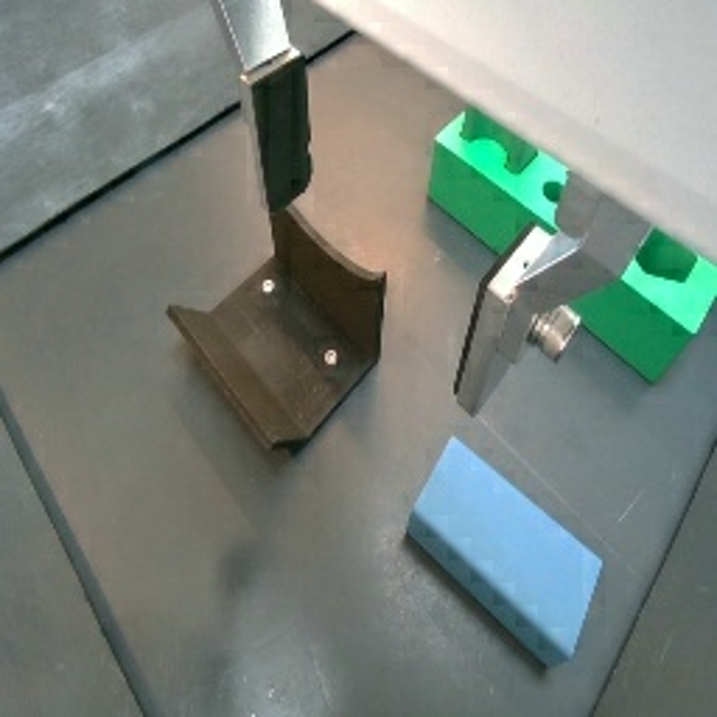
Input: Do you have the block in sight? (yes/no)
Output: yes
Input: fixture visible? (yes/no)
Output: yes
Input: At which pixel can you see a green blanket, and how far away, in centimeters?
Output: not in frame
